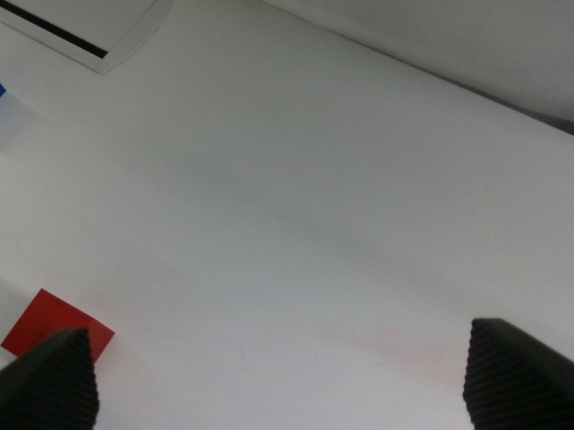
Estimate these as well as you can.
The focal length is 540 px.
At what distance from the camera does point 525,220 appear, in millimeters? Point 525,220 sits about 474 millimeters away.
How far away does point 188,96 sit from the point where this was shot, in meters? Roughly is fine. Roughly 0.53 meters from the viewpoint.
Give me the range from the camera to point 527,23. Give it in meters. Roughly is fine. Depth: 0.46 meters.
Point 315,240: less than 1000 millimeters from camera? Yes.
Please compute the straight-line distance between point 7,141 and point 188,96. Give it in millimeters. 175 millimeters
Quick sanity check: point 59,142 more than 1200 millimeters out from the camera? No.
